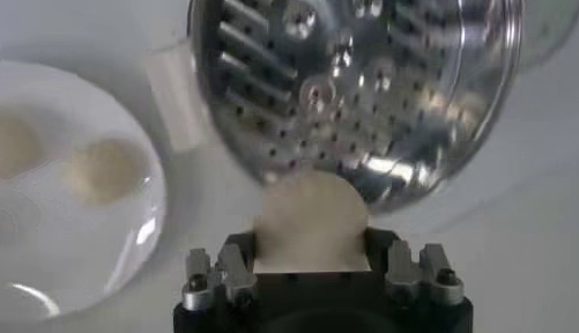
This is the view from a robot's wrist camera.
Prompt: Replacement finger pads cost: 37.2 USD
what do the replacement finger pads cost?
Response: 37.2 USD

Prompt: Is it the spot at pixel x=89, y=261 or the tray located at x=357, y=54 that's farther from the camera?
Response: the spot at pixel x=89, y=261

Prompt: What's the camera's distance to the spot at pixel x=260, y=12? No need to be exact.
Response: 0.35 m

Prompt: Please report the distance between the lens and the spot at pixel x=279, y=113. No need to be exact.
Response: 0.38 m

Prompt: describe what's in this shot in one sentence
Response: A gripper holds a pale round item, possibly a bun or dough piece, by the edge of a shiny perforated metal tray, with a white plate carrying more pale round pieces on the left.

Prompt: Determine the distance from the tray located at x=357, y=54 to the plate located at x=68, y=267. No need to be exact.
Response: 0.45 m

